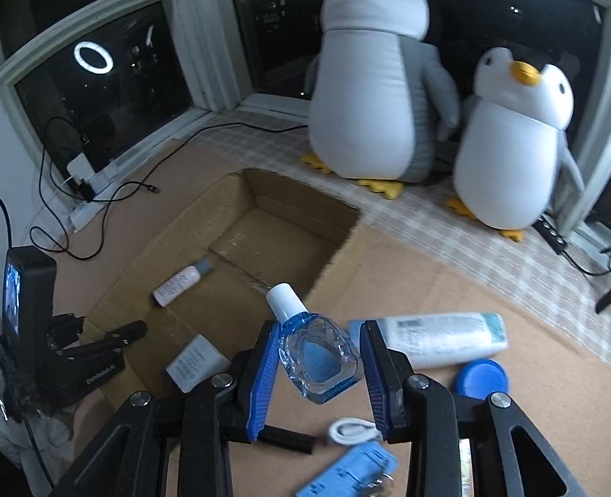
In this image, the depth of the spot at pixel (x=206, y=261) is roughly 11.5 in.
The direct distance between the spot at pixel (x=206, y=261) and the spot at pixel (x=201, y=74) works out to 19.4 in.
From the lens, the spot at pixel (x=150, y=407) is about 2.3 in away.
The range from the camera to the spot at pixel (x=336, y=454) is 6.8 in.
